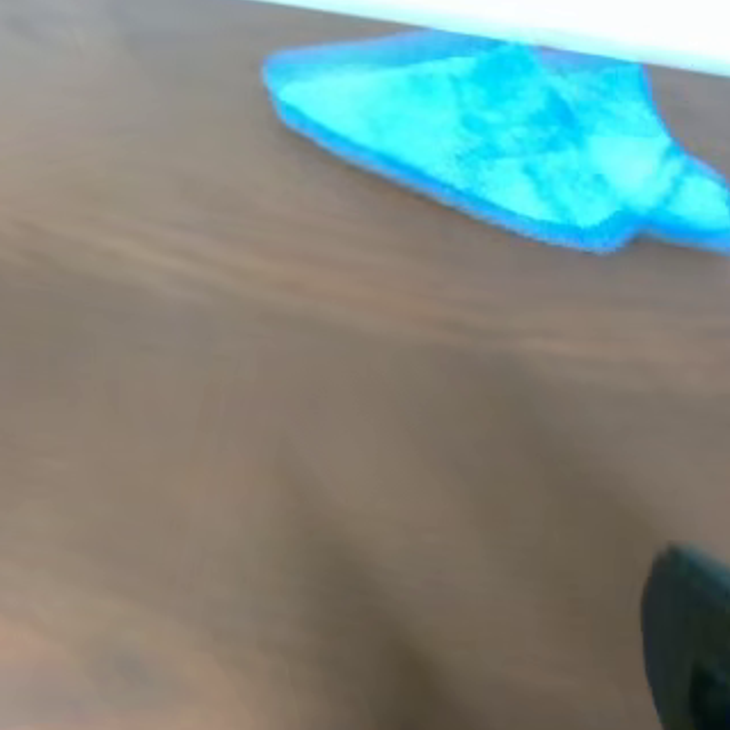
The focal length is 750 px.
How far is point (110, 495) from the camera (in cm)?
29.9
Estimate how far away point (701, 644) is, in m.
0.081
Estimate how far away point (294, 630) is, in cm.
26.7
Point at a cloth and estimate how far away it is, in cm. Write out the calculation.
Position in the image: (518, 131)
Edge pixels: (273, 99), (717, 175)
Span in pixels = sqrt((717 - 273)**2 + (175 - 99)**2) = 450 px
Real span ~ 27.5 cm
Depth = focal length * real span / span in pixels = 750 * 27.5 / 450 = 45.8 cm
